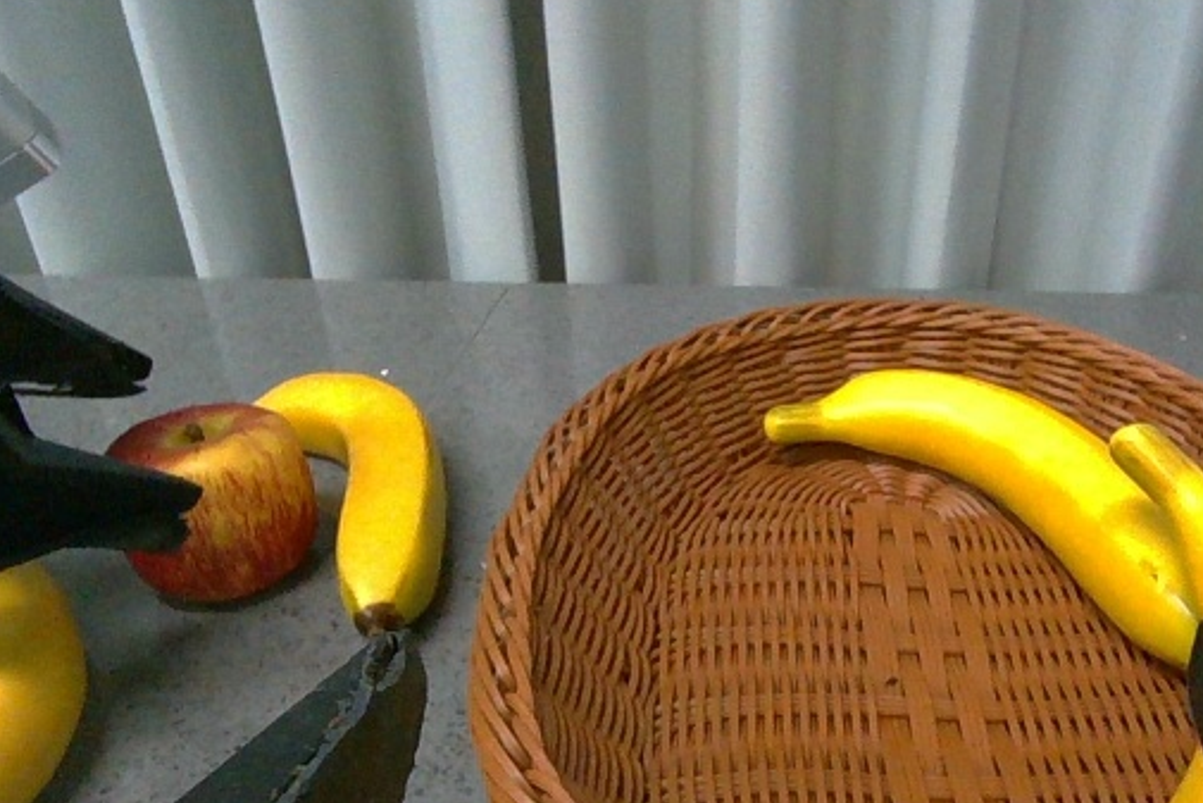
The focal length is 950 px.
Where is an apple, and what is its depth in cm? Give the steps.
Pixel: (253, 520)
Opposite edges: (199, 407), (235, 599)
Size in the image = sqrt((235 - 199)**2 + (599 - 407)**2) = 195 px
Actual size ~ 7.2 cm
Distance from the camera = focal length * actual size / size in the image = 950 * 7.2 / 195 = 35.1 cm
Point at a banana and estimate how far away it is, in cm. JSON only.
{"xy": [353, 420], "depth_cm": 40.1}
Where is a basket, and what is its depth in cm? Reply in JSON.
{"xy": [813, 737], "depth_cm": 28.0}
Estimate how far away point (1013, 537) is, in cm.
36.5
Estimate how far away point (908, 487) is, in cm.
39.5
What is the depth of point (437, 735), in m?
0.295
